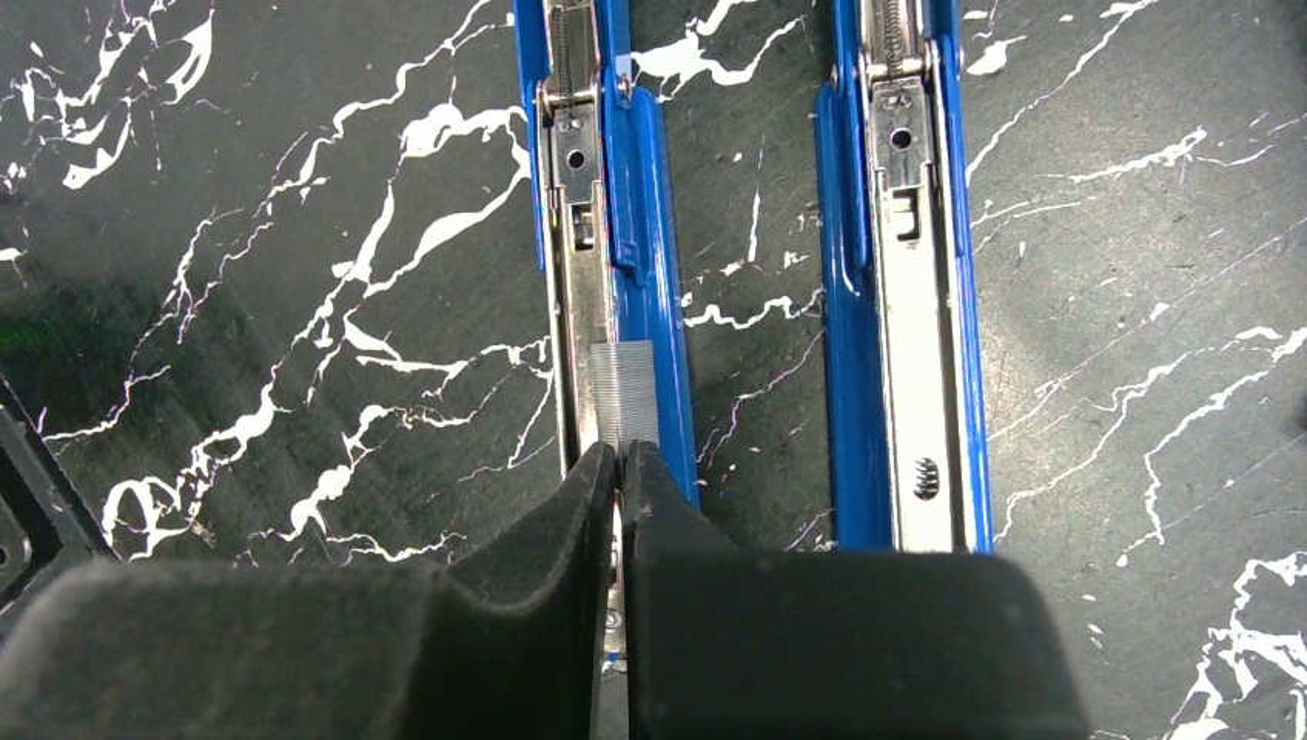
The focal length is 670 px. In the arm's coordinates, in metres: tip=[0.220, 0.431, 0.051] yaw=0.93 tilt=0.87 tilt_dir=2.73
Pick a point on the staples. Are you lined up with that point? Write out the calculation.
Staples: pixel (621, 393)
Going straight down, the gripper lands at: (657, 437)
Offset right in the image ~ 0.000 m
Offset up in the image ~ 0.014 m
Image right, in the arm's axes = (cos(yaw), sin(yaw)) = (cos(0.93), sin(0.93)) = (0.598, 0.802)
Image up, in the arm's axes = (-sin(yaw), cos(yaw)) = (-0.802, 0.598)
Move = offset right * image right + offset up * image up = 0.000 * (0.598, 0.802) + 0.014 * (-0.802, 0.598) = (-0.011, 0.008) m
Target = tip + move = (0.220, 0.431) + (-0.011, 0.008) = (0.209, 0.439) m
Distance to move = sqrt((-0.011)**2 + 0.008**2) = 0.014 m
Lined up (within 0.02 m)? 0.014 < 0.02, so yes
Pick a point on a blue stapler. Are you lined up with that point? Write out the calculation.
Blue stapler: pixel (640, 232)
Going straight down, the gripper lands at: (657, 437)
Offset right in the image ~ 0.001 m
Offset up in the image ~ 0.052 m
Image right, in the arm's axes = (cos(yaw), sin(yaw)) = (cos(0.93), sin(0.93)) = (0.598, 0.802)
Image up, in the arm's axes = (-sin(yaw), cos(yaw)) = (-0.802, 0.598)
Move = offset right * image right + offset up * image up = 0.001 * (0.598, 0.802) + 0.052 * (-0.802, 0.598) = (-0.041, 0.032) m
Target = tip + move = (0.220, 0.431) + (-0.041, 0.032) = (0.179, 0.463) m
Distance to move = sqrt((-0.041)**2 + 0.032**2) = 0.052 m
Lined up (within 0.02 m)? 0.052 >= 0.02, so no
